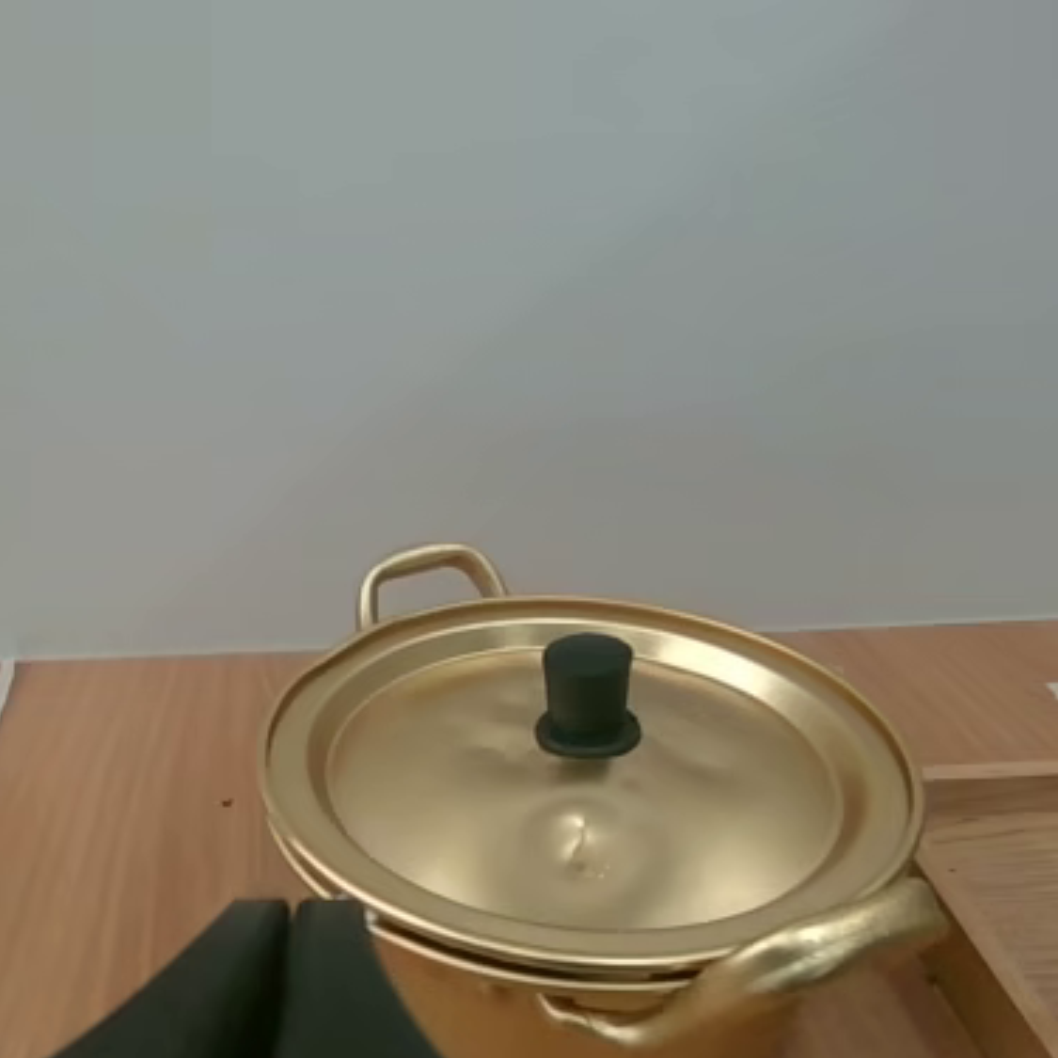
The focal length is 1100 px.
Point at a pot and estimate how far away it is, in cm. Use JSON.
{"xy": [613, 825], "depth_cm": 26.1}
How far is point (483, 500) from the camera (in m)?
0.470
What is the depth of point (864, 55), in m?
0.392
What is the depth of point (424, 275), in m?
0.423
